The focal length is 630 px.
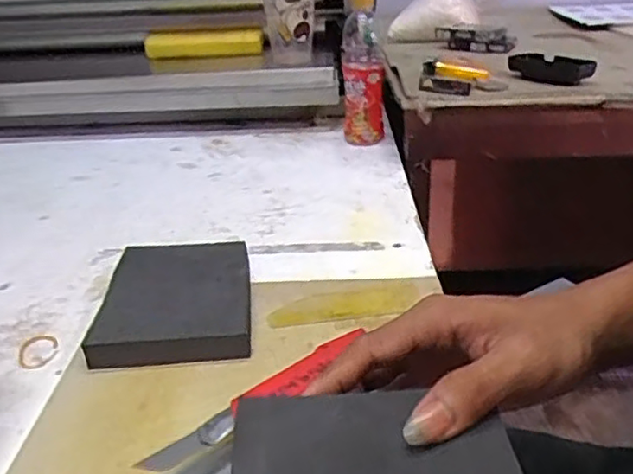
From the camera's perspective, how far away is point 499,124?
0.78 m

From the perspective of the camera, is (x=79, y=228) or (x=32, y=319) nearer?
(x=32, y=319)

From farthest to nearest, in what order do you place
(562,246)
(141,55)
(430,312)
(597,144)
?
(562,246)
(141,55)
(597,144)
(430,312)

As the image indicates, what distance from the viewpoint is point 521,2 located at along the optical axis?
130.9 centimetres

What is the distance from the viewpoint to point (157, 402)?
1.386 feet

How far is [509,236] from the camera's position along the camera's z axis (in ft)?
4.44

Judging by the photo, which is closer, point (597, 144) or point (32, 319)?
point (32, 319)

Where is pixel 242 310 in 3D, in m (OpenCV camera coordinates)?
(-0.056, 0.055, 0.478)

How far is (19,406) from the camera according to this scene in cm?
43.1

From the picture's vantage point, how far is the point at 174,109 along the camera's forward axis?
1.06 metres

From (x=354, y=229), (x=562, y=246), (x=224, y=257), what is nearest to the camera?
(x=224, y=257)

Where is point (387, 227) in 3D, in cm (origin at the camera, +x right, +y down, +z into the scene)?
(7.3, -0.9, 65.2)

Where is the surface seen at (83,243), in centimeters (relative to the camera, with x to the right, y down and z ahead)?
(-24.7, 0.7, 67.2)

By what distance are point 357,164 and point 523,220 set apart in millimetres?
612

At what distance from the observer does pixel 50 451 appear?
38.6 centimetres

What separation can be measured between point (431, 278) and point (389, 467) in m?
0.31

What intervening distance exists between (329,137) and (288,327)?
533mm

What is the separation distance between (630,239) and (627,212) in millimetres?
79

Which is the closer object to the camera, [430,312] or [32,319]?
[430,312]

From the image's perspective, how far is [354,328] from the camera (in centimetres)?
48.1

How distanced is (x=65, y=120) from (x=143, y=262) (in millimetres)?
650

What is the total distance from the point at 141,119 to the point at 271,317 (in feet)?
2.36

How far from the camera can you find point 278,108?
1.02 m
